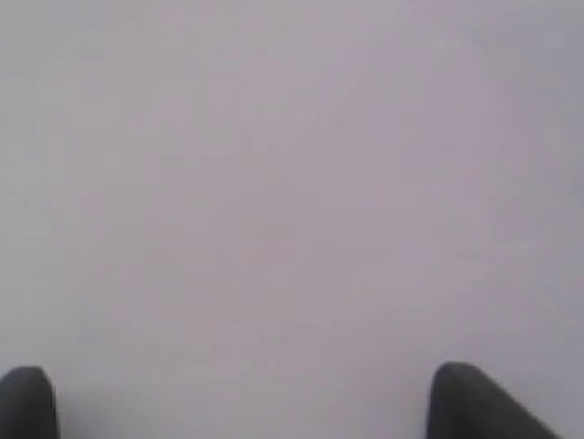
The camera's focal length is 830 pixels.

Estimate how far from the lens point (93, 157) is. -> 0.148m
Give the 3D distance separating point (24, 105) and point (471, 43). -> 0.082m
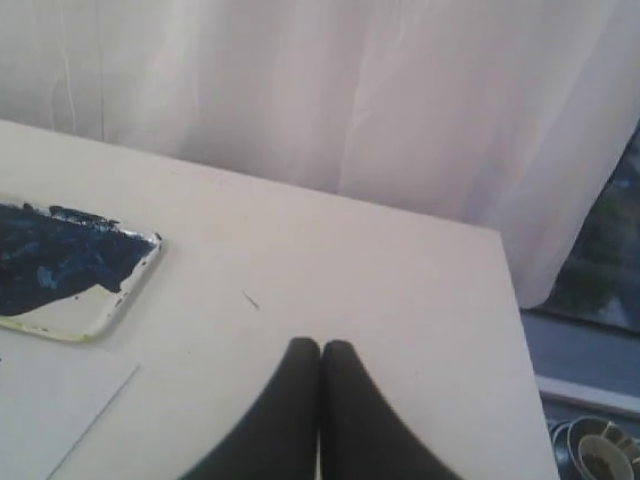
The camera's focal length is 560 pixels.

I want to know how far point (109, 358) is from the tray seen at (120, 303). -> 0.069m
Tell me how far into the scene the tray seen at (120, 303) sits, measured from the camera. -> 0.636m
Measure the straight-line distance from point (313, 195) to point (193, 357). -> 0.357m
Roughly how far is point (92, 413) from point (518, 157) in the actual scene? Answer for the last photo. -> 0.656m
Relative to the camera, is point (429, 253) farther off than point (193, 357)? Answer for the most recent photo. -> yes
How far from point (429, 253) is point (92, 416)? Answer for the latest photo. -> 0.481m
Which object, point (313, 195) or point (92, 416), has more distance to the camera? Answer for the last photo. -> point (313, 195)
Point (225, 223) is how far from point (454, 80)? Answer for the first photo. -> 0.049m
